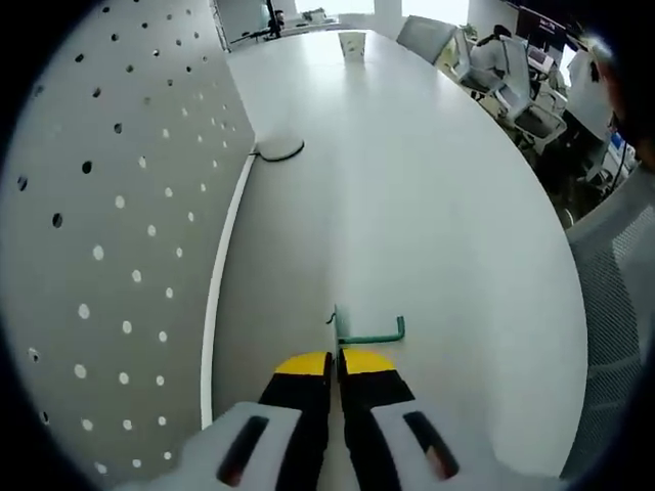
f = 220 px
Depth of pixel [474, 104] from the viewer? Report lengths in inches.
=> 10.0 inches
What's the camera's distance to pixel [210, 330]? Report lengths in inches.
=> 5.1 inches
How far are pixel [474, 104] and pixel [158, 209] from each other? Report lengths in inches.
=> 17.8 inches
